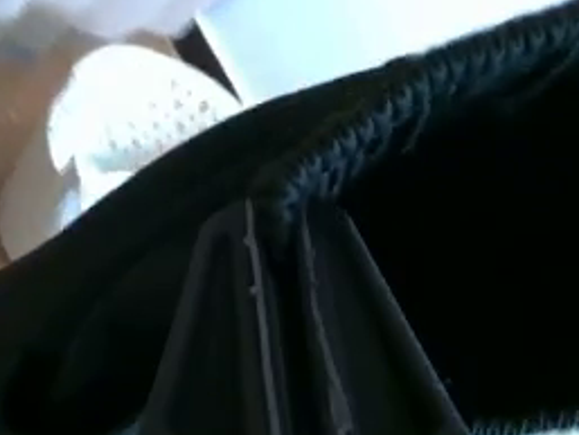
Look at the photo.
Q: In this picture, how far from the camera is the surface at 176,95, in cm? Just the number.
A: 126
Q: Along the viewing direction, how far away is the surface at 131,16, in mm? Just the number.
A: 1473
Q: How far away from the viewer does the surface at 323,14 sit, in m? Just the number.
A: 1.54
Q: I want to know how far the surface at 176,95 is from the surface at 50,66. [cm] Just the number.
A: 38
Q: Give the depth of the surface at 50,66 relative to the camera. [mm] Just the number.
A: 1471
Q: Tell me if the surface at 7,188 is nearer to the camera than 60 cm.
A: no
